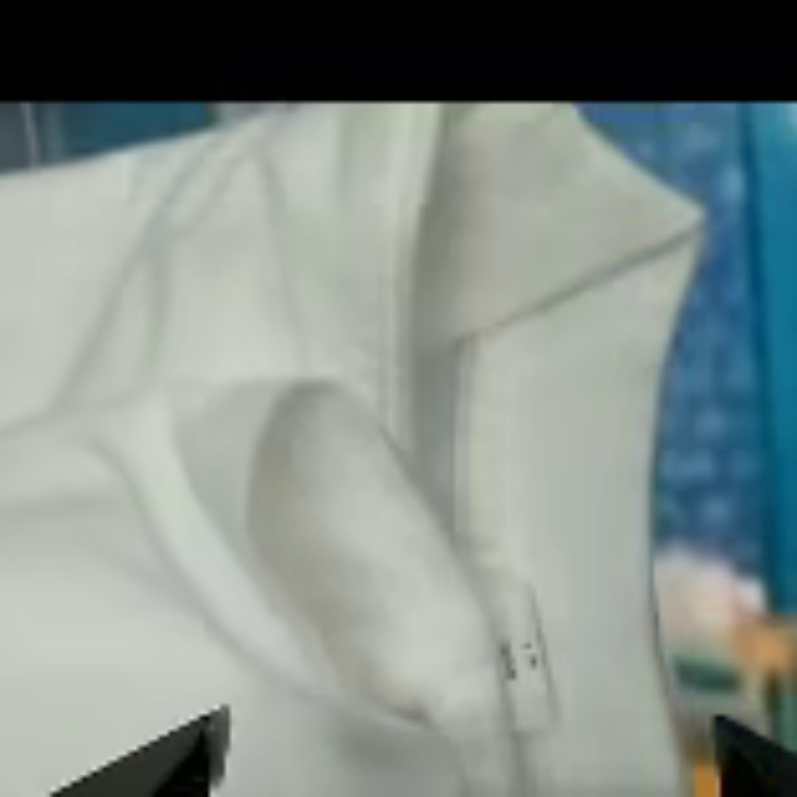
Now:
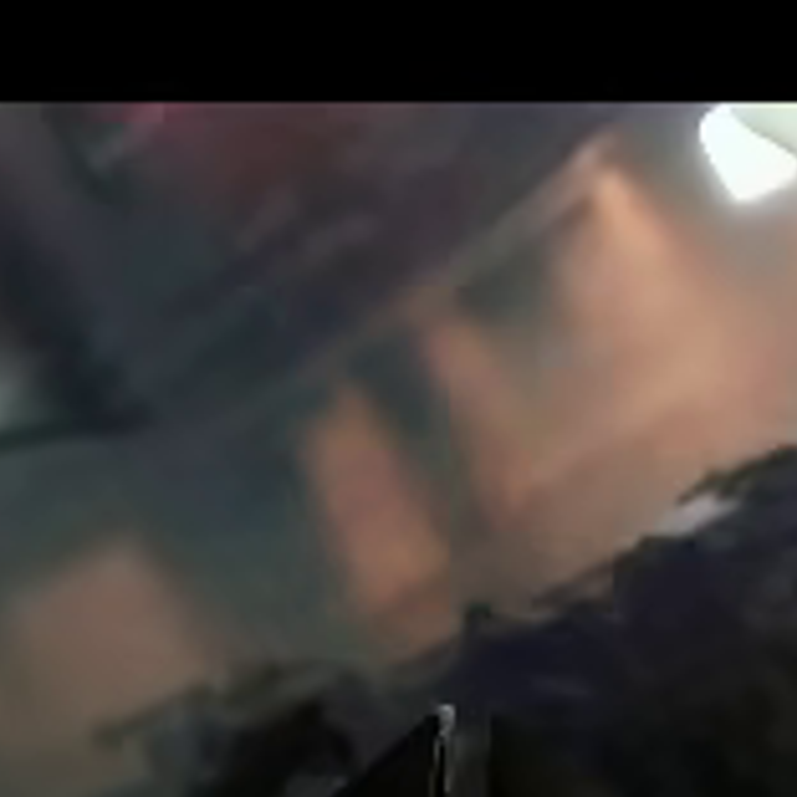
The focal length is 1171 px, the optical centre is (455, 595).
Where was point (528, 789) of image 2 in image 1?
on the gripper
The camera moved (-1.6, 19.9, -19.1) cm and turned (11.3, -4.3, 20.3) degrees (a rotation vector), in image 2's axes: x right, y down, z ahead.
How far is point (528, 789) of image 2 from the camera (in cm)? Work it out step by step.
Match in image 1: it moves with the camera, so can't triangulate
Depth by eye ≈ 16.4 cm
